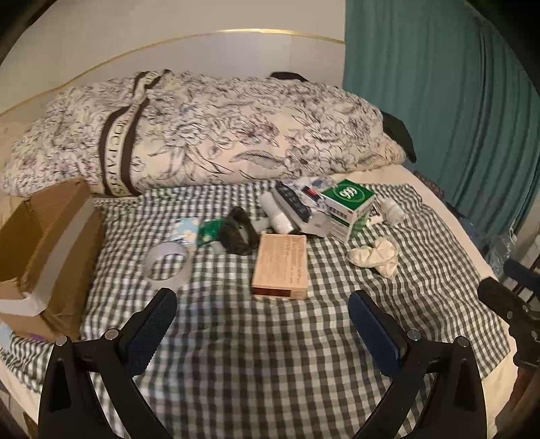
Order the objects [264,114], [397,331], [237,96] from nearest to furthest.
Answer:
[397,331], [264,114], [237,96]

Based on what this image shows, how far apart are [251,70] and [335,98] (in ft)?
2.014

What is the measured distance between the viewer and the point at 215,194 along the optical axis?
18.16 inches

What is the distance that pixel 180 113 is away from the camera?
0.481 meters

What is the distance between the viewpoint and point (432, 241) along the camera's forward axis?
34.7cm

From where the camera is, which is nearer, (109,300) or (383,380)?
(383,380)

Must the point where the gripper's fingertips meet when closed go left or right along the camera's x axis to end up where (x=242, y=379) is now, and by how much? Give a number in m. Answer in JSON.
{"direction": "left", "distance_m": 0.022}

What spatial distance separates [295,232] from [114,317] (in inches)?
12.67

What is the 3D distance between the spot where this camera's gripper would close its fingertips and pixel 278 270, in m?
0.153

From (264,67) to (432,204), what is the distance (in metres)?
1.069

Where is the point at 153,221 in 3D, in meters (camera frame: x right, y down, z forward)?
(-0.231, -0.021, 0.398)

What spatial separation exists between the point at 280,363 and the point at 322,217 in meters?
0.224

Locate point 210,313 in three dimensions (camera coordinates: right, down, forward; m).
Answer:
(-0.069, 0.109, 0.256)

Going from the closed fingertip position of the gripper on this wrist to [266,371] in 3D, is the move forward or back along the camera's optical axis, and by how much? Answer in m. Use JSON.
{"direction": "forward", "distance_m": 0.068}

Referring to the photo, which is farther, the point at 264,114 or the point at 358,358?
the point at 264,114

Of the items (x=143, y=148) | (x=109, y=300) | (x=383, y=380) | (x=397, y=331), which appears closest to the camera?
(x=397, y=331)

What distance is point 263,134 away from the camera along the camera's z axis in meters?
0.487

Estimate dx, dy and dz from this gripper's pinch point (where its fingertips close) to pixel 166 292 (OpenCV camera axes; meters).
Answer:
(-0.048, -0.004, -0.038)

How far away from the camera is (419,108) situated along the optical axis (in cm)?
103.2

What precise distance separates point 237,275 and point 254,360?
13.3cm

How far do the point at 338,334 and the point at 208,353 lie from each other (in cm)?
16.3

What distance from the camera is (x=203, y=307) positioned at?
261mm

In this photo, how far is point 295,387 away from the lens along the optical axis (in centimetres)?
18.4

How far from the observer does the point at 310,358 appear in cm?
20.9

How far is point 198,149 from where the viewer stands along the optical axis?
45.4 cm

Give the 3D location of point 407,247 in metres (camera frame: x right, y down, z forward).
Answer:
(0.288, 0.032, 0.340)

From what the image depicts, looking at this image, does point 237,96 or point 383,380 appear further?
point 237,96
